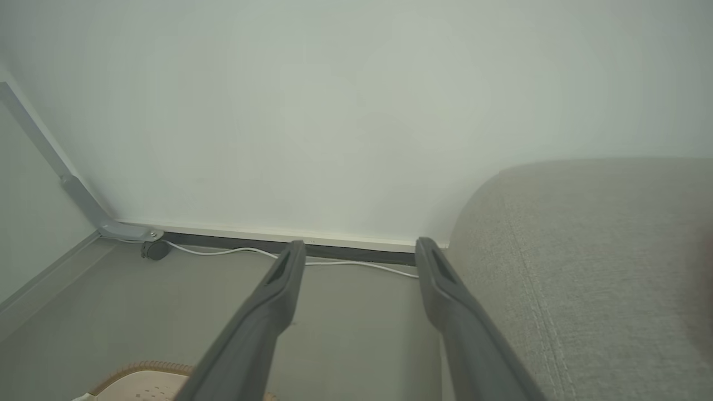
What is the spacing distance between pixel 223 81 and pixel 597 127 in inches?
24.66

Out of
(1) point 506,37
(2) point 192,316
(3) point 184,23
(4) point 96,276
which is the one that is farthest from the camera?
(4) point 96,276

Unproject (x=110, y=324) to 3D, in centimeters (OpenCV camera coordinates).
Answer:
(-56.9, 23.6, 61.2)

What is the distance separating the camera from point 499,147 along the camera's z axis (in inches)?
18.18

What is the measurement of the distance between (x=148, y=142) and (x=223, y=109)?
24.0 centimetres

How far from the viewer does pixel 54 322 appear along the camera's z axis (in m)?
0.626

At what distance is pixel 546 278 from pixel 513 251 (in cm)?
4.0

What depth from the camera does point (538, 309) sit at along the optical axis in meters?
0.174

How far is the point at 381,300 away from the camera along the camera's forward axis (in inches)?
23.76

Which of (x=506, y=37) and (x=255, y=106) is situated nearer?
(x=506, y=37)

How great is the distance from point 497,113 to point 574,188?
232mm

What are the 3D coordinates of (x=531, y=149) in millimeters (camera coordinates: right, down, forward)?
(291, -121, 452)

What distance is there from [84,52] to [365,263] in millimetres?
731

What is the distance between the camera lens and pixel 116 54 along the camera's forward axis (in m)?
0.500

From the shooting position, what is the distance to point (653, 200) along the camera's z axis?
20.5cm

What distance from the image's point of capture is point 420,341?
1.712 feet

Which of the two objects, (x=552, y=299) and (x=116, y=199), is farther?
(x=116, y=199)

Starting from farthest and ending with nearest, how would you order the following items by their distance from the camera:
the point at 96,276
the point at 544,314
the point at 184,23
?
1. the point at 96,276
2. the point at 184,23
3. the point at 544,314

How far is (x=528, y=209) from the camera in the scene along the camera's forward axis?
0.247 metres

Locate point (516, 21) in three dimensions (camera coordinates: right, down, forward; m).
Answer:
(0.212, -0.267, 0.353)

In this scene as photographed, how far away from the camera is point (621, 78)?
0.363 metres

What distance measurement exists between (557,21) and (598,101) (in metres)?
0.132

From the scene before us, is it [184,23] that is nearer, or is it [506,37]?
[506,37]
